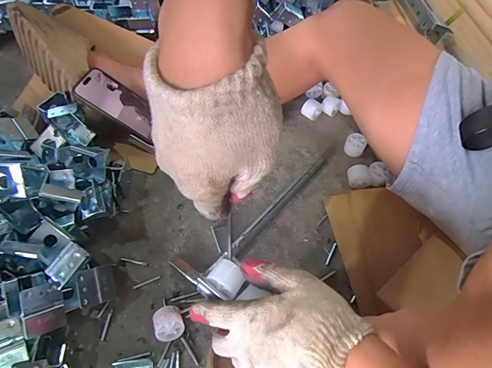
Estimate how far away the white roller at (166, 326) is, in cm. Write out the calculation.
Edges: (168, 305), (168, 342)
Actual size across the view ≈ 4.5 cm
Apparent size = 342 - 305 = 37 px
Focal length ≈ 350 px
Distance from the camera = focal length · actual size / apparent size = 350 · 4.5 / 37 = 42.6 cm
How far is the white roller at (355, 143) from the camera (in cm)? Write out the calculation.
Edges: (355, 132), (355, 157)
Actual size across the view ≈ 4.4 cm
Apparent size = 157 - 132 = 25 px
Distance from the camera = focal length · actual size / apparent size = 350 · 4.4 / 25 = 61.6 cm
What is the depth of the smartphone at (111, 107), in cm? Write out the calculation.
Edges: (73, 87), (151, 137)
Actual size across the view ≈ 15.2 cm
Apparent size = √((151 - 73)² + (137 - 87)²) = 93 px
Distance from the camera = focal length · actual size / apparent size = 350 · 15.2 / 93 = 57.2 cm
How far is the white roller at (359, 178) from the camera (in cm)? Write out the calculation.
Edges: (347, 177), (371, 177)
Actual size across the view ≈ 3.9 cm
Apparent size = 371 - 347 = 24 px
Distance from the camera = focal length · actual size / apparent size = 350 · 3.9 / 24 = 56.9 cm
